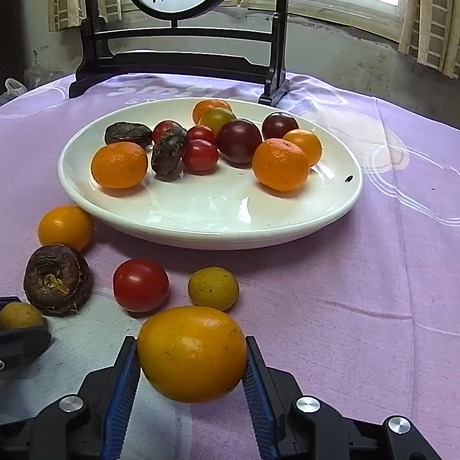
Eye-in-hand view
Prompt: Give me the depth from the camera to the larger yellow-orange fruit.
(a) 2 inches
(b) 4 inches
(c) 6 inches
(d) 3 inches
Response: (b)

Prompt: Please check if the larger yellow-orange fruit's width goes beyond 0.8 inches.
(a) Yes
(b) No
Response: (a)

